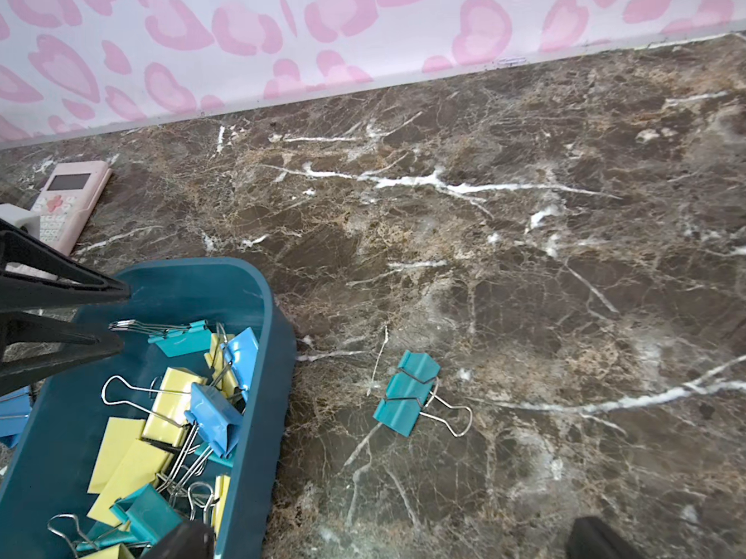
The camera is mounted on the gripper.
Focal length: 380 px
If the blue clip seen at 215,414 were moved halfway toward the teal binder clip seen at 415,384, would it then be left of the teal binder clip seen at 415,384 in the camera's view? Answer: yes
Suppose a half-photo thumbnail must include the blue clip seen at 215,414. Which half, left or right, should it show? Answer: left
